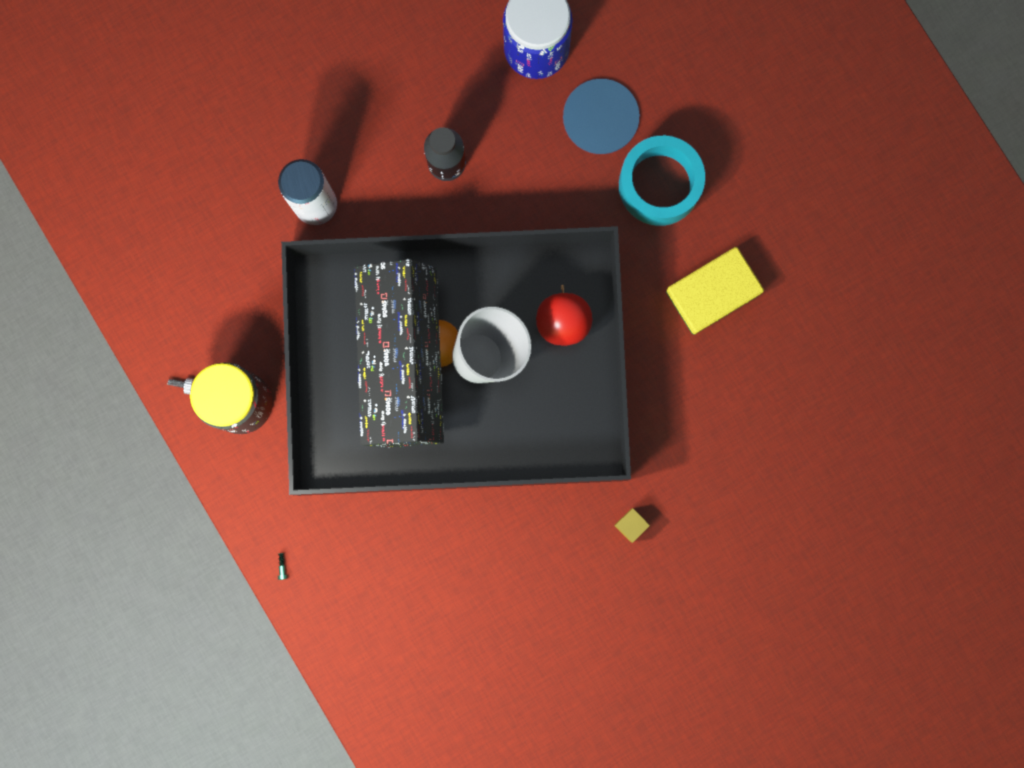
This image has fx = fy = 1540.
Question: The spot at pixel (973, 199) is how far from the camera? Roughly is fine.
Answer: about 6 feet

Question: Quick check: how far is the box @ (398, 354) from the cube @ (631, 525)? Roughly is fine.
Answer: about 1 foot

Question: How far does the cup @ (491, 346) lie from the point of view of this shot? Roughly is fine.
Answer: about 6 feet

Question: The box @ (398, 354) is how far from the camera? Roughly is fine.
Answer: about 6 feet

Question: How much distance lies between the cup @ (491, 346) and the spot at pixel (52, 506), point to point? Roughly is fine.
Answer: about 4 feet

